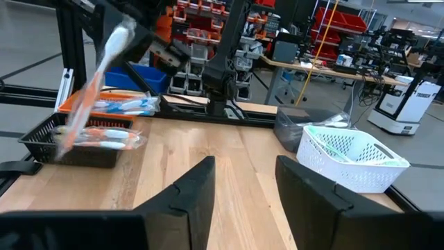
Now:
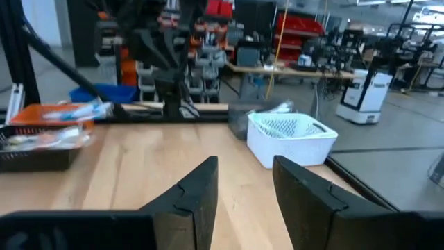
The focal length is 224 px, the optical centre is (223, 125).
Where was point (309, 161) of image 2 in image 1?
[367, 189]
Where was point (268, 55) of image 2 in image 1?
[304, 51]
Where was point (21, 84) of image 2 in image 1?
[71, 69]
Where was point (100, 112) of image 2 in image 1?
[148, 108]
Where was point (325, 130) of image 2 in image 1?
[392, 156]
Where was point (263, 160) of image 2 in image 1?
hidden
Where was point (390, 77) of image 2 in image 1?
[439, 87]
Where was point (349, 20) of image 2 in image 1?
[395, 18]
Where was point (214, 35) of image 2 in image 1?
[252, 25]
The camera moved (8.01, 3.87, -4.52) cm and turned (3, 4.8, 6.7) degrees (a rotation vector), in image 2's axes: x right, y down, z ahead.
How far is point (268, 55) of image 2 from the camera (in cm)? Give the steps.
Match in image 1: (304, 51)
Lens distortion: small
Without the rotation = (304, 51) rotated by (-3, -4.8, -6.7) degrees = (274, 58)
Disparity in x = 274 - 268 = 6 px, too small to triangulate
Estimated depth ~ 273.8 cm
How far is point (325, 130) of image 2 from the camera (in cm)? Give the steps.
Match in image 1: (392, 156)
Lens distortion: small
Without the rotation = (392, 156) rotated by (-3, -4.8, -6.7) degrees = (368, 148)
Disparity in x = 368 - 325 = 43 px
Pixels from centre = 368 - 223 = 145 px
Depth = (focal length * move right - pixels from centre * move ahead) / disparity = (224 * 8.01 - 145 * (-4.52)) / 43 = (1794.24 - (-655.4)) / 43 = 2449.64 / 43 = 57.0 cm
